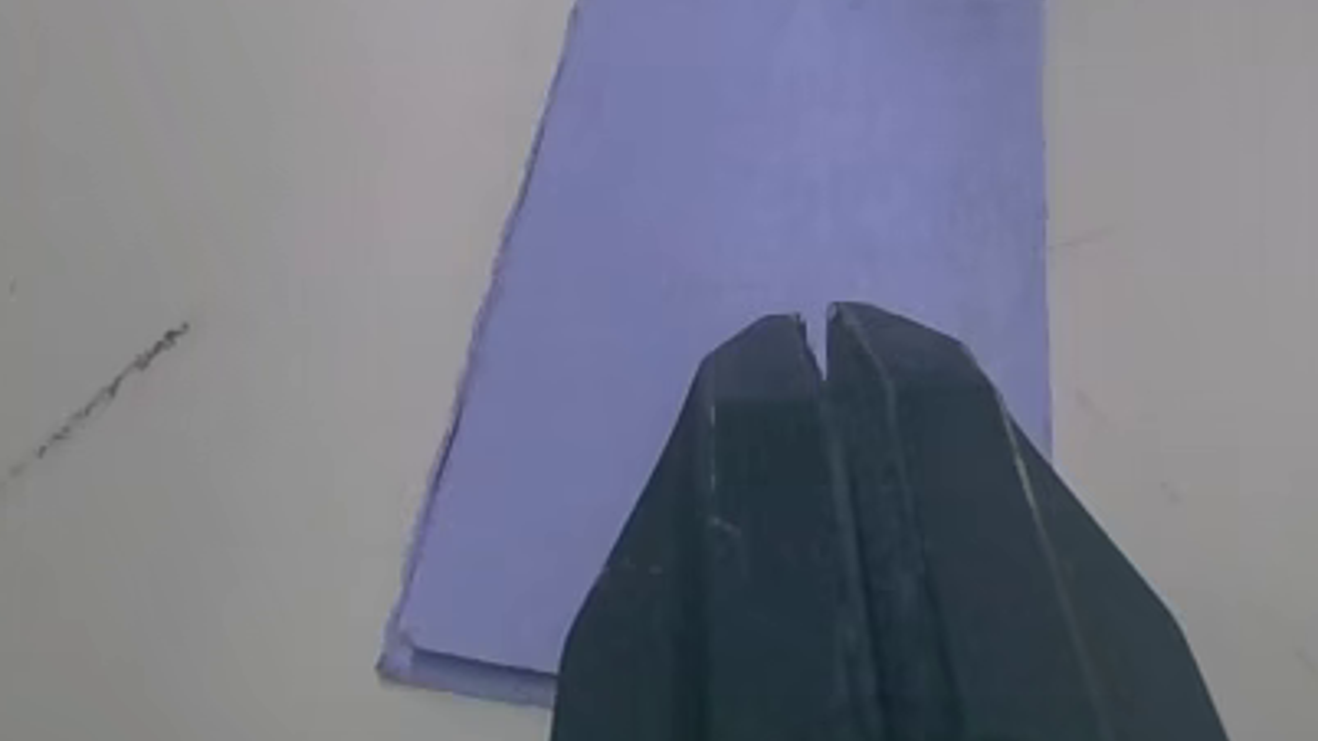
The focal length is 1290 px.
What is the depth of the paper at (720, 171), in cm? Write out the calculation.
Actual size ≈ 4.6 cm
Endpoints: (546, 119), (1042, 268)
Size in the image = √((1042 − 546)² + (268 − 119)²) = 518 px
Depth = focal length × actual size ÷ size in the image = 1290 × 4.6 ÷ 518 = 11.5 cm
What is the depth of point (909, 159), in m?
0.115
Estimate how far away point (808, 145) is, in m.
0.115
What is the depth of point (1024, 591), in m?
0.063
